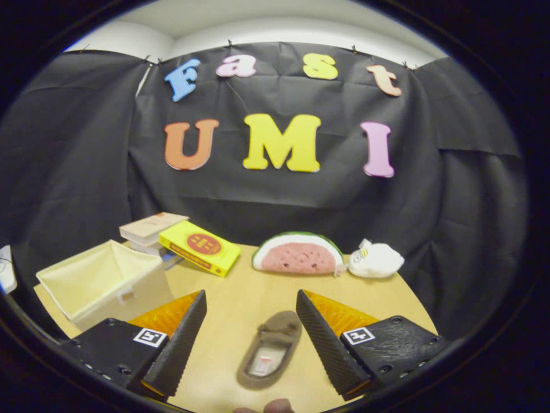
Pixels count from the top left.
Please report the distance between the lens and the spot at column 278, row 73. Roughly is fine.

731 mm

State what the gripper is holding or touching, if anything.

It doesn't appear to be holding anything.

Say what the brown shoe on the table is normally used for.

It is normally worn on a foot to cover and protect it.

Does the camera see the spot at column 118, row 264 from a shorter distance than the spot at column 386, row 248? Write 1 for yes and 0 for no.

1

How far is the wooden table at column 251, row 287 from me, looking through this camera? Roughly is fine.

496 mm

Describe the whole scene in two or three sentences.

A light wood-coloured table holds several items, including an open cream bin, a yellow box, a watermelon-slice-shaped object, a white object and a brown shoe. Behind it hangs a black cloth with colourful letters spelling "Fast UMI". Two black gripper fingers with orange parts reach in from the lower left and right.

